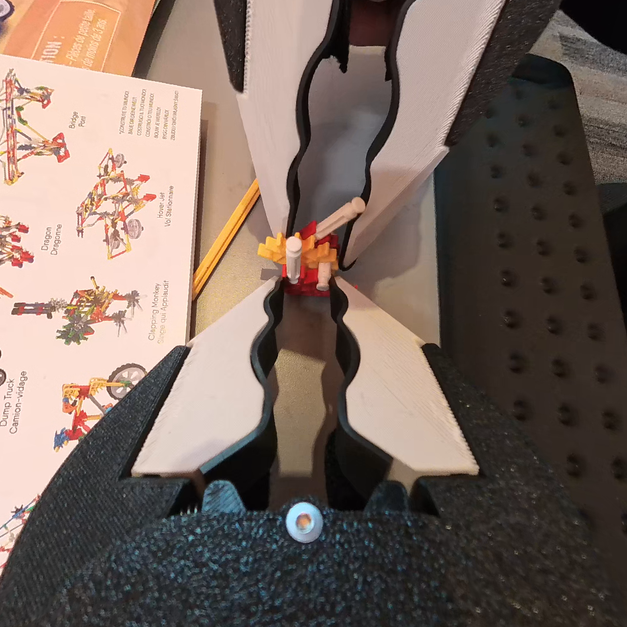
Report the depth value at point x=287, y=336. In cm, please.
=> It's about 16cm away.
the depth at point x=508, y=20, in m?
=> Its depth is about 0.09m.
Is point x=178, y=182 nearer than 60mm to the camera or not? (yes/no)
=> no
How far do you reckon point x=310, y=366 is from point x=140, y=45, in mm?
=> 195mm
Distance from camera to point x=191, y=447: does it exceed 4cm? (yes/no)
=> yes
